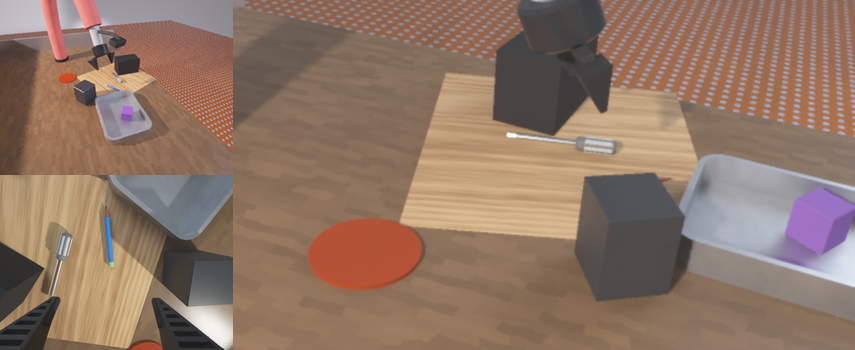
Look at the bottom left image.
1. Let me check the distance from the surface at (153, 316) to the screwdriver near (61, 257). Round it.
21cm
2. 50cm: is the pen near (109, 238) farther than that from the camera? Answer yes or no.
no
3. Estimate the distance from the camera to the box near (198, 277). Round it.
16cm
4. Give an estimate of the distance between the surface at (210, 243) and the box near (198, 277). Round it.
12cm
